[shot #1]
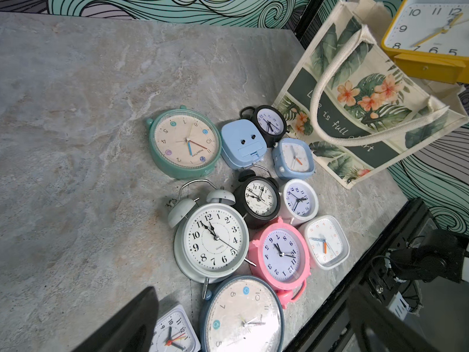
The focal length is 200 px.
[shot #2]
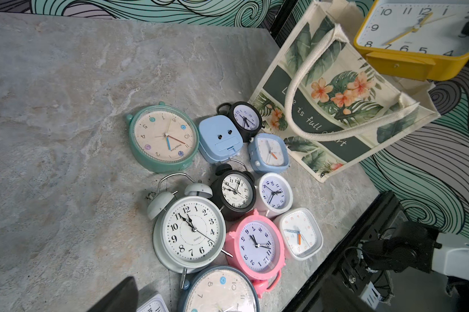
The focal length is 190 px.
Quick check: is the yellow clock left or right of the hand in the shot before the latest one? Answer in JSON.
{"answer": "right"}
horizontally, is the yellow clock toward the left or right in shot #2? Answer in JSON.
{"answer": "right"}
